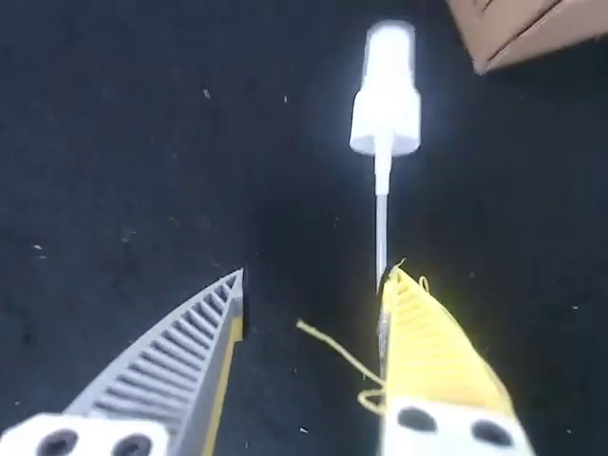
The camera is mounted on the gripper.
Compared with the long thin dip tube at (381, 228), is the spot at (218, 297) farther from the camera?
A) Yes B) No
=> B
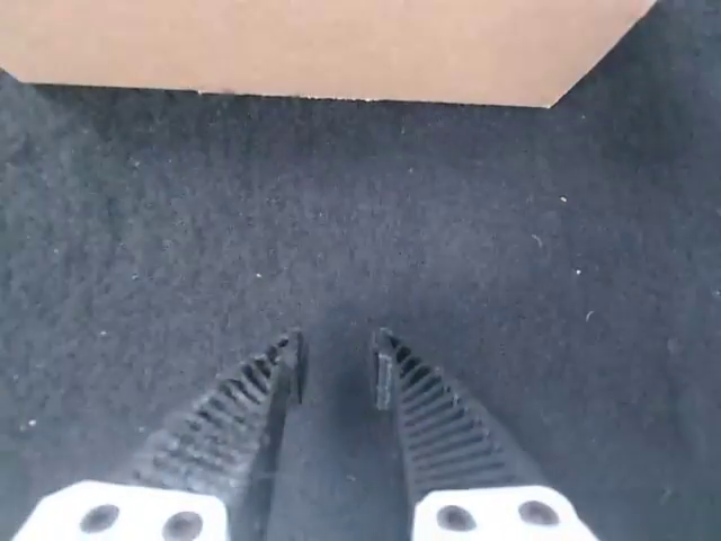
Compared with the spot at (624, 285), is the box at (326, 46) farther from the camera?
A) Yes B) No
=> B
